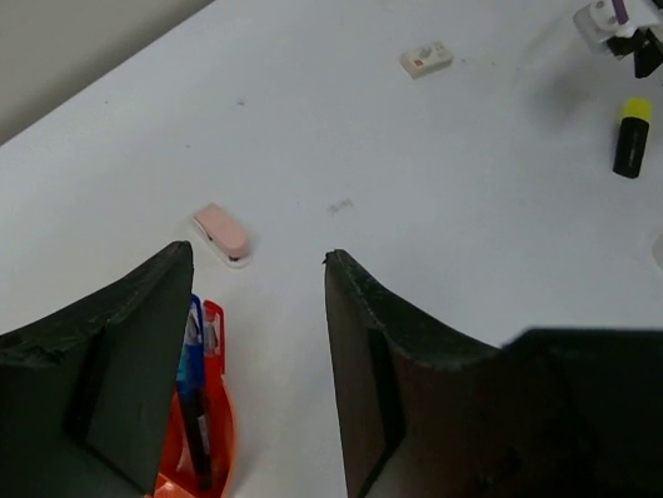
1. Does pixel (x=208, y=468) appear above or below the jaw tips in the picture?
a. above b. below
b
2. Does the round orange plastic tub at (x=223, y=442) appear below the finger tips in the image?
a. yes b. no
a
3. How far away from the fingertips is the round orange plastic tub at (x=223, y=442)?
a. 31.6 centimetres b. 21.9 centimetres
b
